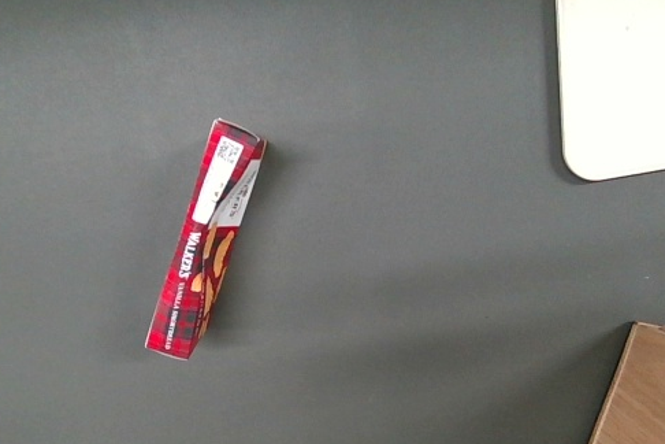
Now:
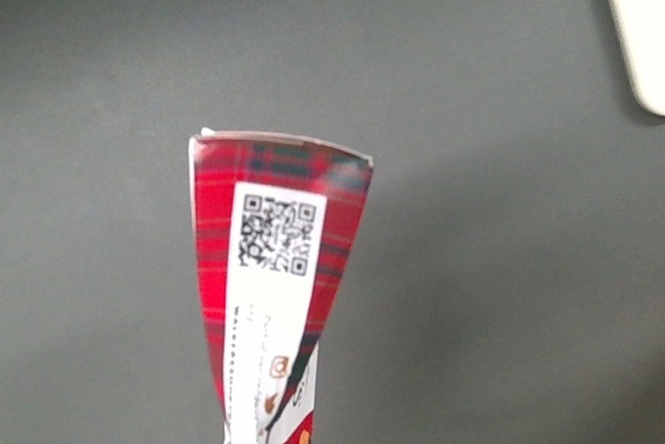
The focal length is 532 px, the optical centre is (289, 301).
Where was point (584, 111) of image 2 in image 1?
[521, 157]
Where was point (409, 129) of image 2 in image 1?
[379, 134]
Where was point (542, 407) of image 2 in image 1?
[434, 391]
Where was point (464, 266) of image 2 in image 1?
[397, 257]
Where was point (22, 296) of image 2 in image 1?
[33, 186]
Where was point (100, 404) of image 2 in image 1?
[73, 294]
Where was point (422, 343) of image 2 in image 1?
[349, 311]
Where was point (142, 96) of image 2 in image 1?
[173, 50]
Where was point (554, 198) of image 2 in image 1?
[482, 220]
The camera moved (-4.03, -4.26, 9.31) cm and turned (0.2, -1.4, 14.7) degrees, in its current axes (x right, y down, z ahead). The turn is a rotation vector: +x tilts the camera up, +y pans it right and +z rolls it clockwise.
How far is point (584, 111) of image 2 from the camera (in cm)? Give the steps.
In image 1: (521, 157)
Lens distortion: small
Corrected for the turn = (521, 157) rotated by (-0.2, 1.4, -14.7) degrees = (492, 101)
Parallax in x = 492 - 584 = -92 px
Pixels from centre = 492 - 289 = 203 px
Depth = (focal length · move right - pixels from centre · move ahead) / parallax = (532 · (-4.03) - 203 · 9.31) / (-92) = (-2143.96 - 1889.93) / (-92) = -4033.89 / (-92) = 43.8 cm
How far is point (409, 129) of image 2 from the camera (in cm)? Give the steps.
In image 1: (379, 134)
Lens distortion: small
Corrected for the turn = (379, 134) rotated by (-0.2, 1.4, -14.7) degrees = (347, 116)
Parallax in x = 347 - 409 = -62 px
Pixels from centre = 347 - 289 = 58 px
Depth = (focal length · move right - pixels from centre · move ahead) / parallax = (532 · (-4.03) - 58 · 9.31) / (-62) = (-2143.96 - 539.98) / (-62) = -2683.94 / (-62) = 43.3 cm
